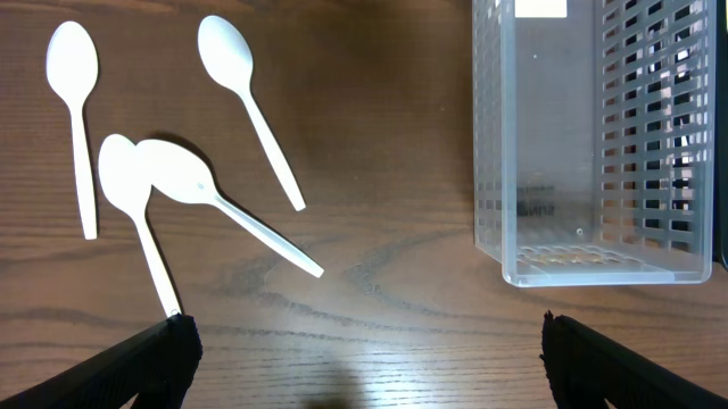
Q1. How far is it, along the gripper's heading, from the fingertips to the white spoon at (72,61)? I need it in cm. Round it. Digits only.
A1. 23

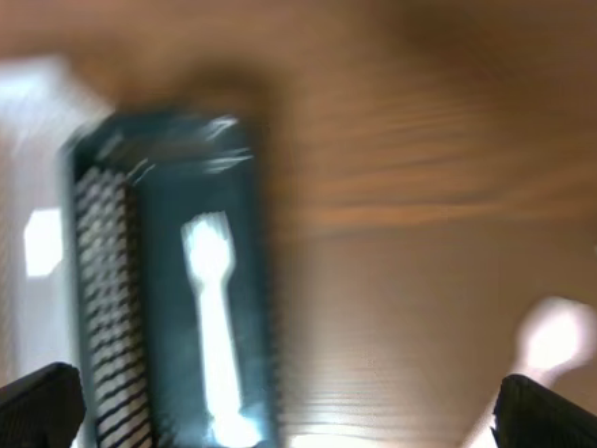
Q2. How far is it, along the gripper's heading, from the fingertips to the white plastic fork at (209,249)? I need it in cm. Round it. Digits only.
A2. 25

